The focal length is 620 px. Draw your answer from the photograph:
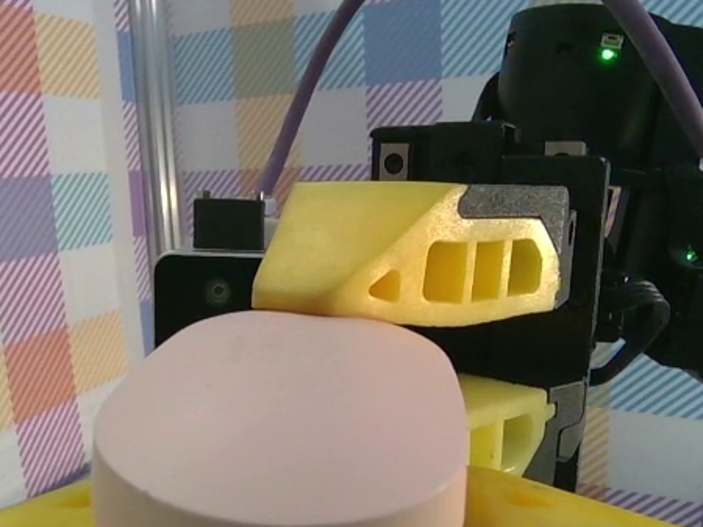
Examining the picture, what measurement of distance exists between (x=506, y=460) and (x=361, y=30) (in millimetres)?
654

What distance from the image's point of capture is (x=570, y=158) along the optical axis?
146mm

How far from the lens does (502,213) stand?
0.114 metres

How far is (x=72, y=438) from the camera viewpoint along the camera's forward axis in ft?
2.318

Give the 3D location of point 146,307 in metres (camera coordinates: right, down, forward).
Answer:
(-0.284, 0.060, 0.827)

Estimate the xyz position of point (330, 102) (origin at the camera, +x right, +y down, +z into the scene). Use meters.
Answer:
(-0.026, -0.191, 0.732)

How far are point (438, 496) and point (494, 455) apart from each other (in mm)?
66

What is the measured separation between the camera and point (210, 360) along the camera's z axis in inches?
2.99

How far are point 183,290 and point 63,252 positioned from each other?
0.581 m

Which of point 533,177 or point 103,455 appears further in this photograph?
point 533,177

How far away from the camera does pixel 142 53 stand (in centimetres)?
78.4

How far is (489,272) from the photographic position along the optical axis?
116mm

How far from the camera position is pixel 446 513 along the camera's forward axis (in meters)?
0.061

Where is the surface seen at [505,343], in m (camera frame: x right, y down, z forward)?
(0.038, 0.020, 0.156)

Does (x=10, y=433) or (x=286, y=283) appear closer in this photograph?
(x=286, y=283)

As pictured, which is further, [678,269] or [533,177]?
[678,269]

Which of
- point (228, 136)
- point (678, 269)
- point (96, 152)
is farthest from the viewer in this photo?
point (228, 136)

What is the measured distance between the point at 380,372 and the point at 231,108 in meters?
0.753

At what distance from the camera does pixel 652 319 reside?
0.639 ft

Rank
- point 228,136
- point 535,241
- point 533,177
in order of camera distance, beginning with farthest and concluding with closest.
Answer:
point 228,136 > point 533,177 > point 535,241

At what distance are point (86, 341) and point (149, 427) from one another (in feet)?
2.411

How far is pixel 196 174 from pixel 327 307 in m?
0.763

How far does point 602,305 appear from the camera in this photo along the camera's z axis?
188 mm
